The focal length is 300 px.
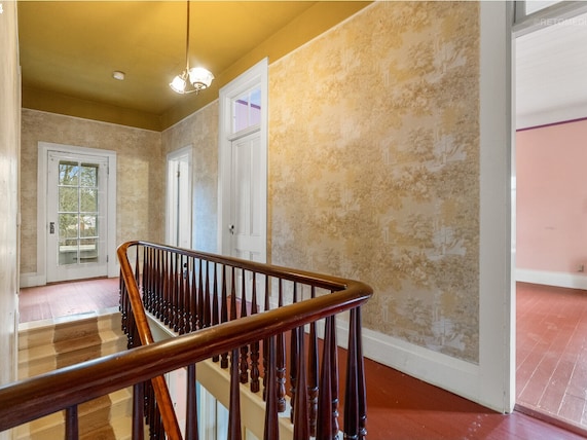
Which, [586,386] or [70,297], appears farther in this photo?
[70,297]

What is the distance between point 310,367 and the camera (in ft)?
3.92

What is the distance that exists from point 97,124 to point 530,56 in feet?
21.0

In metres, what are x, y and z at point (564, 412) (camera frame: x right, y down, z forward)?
(1.55, 1.10, 1.77)

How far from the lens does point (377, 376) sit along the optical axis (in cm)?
210

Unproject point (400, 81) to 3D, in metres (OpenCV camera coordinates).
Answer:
(0.77, -1.01, 2.22)

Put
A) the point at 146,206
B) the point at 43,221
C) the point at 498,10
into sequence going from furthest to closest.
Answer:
1. the point at 146,206
2. the point at 43,221
3. the point at 498,10

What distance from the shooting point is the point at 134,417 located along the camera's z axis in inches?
27.6

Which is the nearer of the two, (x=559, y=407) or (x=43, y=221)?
(x=559, y=407)

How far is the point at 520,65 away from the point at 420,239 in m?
3.20

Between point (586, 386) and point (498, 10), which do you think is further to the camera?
point (586, 386)

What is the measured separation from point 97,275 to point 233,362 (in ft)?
18.2

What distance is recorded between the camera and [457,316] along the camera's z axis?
1926 mm

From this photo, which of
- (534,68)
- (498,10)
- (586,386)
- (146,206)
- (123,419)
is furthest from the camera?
(146,206)

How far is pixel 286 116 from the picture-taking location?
10.3ft

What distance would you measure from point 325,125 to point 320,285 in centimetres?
173

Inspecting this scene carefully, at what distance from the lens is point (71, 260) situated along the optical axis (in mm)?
5060

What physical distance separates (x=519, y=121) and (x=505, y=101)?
193 inches

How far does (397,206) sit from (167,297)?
2.25 meters

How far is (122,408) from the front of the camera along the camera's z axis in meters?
2.90

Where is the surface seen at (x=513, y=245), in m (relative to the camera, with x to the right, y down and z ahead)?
(1.24, 0.14, 1.74)

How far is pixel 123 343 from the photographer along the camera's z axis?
3338mm

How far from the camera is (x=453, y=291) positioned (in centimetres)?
195
